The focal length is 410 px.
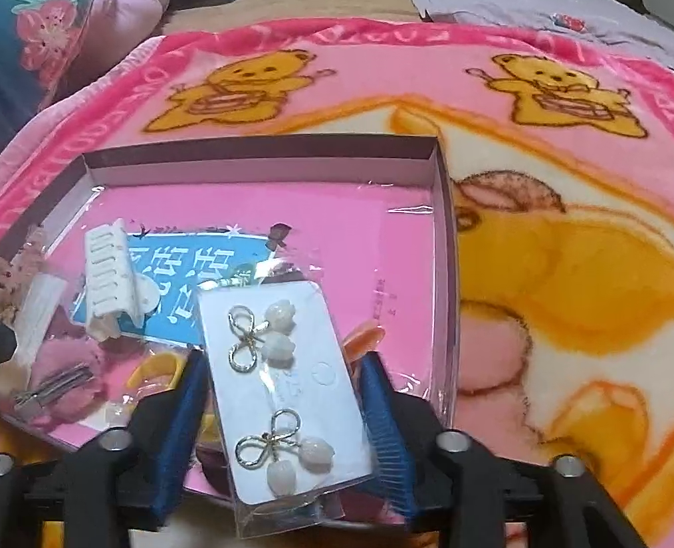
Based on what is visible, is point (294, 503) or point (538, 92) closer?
point (294, 503)

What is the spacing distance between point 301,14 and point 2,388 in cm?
83.5

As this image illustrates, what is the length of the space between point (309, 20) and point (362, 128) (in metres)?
0.334

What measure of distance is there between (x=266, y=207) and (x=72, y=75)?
503 mm

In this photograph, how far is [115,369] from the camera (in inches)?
7.60

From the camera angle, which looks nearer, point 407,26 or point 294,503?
point 294,503

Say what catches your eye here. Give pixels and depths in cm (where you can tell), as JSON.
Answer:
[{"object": "earring card", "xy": [287, 396], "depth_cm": 10.7}, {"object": "tray", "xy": [443, 250]}]

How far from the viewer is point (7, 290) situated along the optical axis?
0.203 metres

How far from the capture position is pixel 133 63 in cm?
52.4

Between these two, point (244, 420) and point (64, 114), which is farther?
point (64, 114)

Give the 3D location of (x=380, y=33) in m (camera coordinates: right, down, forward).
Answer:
(0.073, -0.346, 0.518)

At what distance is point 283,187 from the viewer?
28.8cm

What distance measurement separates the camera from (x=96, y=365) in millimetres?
173

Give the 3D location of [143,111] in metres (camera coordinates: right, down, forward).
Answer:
(-0.232, -0.200, 0.430)

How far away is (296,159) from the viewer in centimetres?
28.1

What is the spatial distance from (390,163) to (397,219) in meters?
0.043

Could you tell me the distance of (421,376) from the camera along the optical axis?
0.180m

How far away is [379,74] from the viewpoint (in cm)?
42.3
